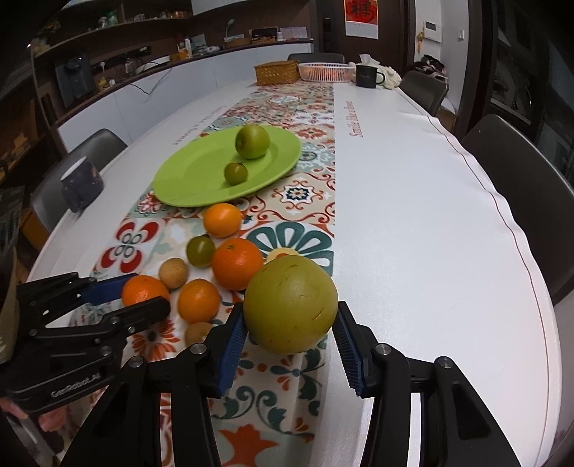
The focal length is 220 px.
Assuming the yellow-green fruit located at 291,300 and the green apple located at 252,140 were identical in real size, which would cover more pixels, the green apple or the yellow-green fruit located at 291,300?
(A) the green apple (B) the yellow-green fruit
B
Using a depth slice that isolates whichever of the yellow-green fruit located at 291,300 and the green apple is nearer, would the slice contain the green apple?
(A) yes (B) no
B
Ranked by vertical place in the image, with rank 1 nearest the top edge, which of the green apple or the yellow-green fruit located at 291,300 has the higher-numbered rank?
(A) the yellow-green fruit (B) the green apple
A
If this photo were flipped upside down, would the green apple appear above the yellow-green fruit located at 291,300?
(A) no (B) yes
A
